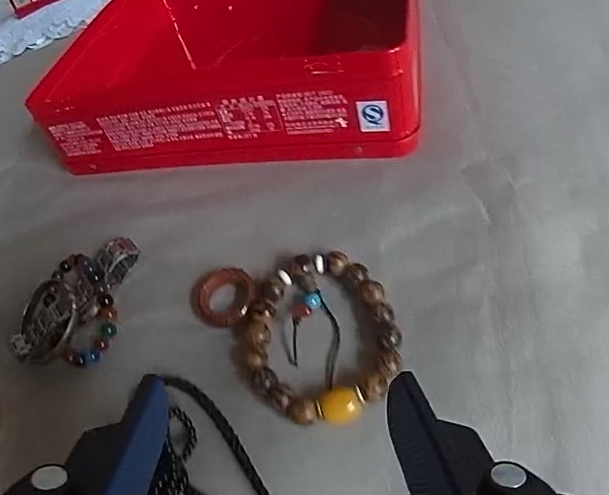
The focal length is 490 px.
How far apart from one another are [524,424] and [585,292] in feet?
0.22

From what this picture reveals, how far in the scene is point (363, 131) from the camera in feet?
0.83

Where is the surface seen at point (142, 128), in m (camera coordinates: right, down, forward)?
(-0.097, -0.072, 0.276)

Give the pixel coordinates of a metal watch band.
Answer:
(76, 308)

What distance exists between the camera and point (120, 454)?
82 millimetres

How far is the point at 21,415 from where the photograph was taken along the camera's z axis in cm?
21.4

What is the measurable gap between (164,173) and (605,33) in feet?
1.13

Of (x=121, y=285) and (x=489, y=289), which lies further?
(x=121, y=285)

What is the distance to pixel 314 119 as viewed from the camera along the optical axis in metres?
0.25

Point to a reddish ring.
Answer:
[222,300]

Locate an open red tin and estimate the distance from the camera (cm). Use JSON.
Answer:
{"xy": [230, 122], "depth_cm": 26.2}

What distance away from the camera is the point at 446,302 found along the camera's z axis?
0.673 ft

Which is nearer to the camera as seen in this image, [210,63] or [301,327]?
[301,327]

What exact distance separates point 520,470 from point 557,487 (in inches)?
4.12

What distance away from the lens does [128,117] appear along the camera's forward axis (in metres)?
0.27

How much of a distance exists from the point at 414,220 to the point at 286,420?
0.369ft

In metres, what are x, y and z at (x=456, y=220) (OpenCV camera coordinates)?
(0.074, -0.013, 0.229)

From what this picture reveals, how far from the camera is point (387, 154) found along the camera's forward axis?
0.26 meters

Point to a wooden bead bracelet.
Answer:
(317,336)

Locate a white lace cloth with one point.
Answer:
(32, 39)

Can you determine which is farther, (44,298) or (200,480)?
(44,298)

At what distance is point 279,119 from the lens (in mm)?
255
